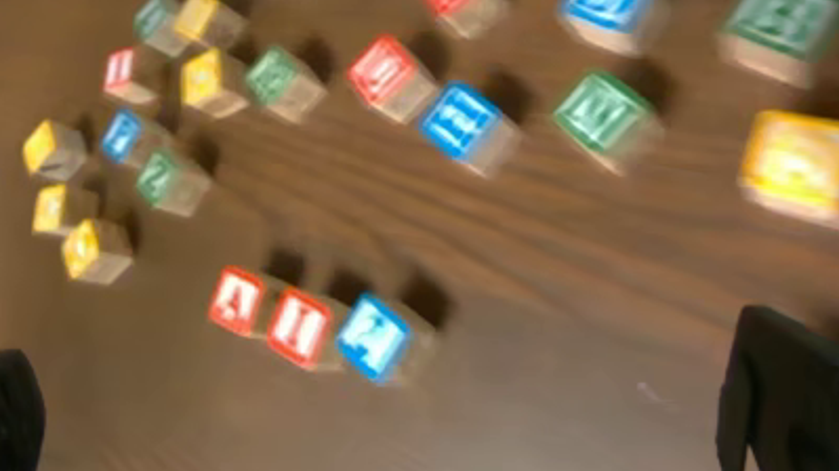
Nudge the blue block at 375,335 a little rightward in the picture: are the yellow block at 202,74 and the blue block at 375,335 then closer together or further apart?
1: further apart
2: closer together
1
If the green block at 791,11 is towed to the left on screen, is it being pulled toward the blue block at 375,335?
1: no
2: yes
2
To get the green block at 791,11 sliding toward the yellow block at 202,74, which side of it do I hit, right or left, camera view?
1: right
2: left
1
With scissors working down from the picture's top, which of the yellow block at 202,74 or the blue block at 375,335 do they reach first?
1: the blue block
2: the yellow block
2
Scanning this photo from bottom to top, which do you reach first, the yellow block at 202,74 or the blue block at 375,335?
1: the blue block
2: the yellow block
1
